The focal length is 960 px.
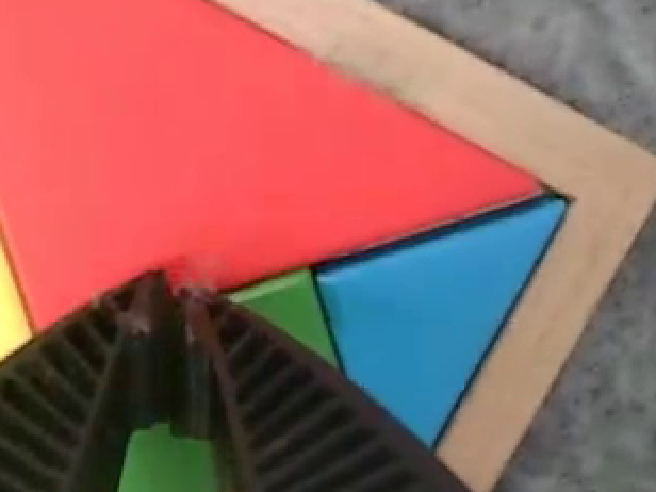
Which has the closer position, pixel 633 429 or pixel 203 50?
pixel 203 50

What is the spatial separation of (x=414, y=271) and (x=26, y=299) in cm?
5.1

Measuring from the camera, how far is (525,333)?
13.7 centimetres

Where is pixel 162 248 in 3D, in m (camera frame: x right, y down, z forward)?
(-0.021, 0.000, 0.126)

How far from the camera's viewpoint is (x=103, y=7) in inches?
4.64

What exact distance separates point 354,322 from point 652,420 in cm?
5.1

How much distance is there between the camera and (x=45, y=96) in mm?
119

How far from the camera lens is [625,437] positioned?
15.3 centimetres

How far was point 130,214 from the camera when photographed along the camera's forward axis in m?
0.124

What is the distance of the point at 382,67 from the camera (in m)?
0.125

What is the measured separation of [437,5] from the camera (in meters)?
0.135

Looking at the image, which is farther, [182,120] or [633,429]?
[633,429]

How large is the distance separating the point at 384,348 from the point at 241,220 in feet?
0.086

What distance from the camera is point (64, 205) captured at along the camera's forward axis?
0.401 feet

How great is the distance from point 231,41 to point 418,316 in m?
0.045

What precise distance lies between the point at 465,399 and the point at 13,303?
0.062 metres

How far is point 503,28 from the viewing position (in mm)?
137

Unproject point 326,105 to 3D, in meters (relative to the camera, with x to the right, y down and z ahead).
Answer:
(0.000, -0.018, 0.125)

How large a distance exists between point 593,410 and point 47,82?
0.092m

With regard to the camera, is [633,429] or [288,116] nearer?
[288,116]

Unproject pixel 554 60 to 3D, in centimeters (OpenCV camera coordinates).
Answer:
(3.2, -2.6, 13.9)
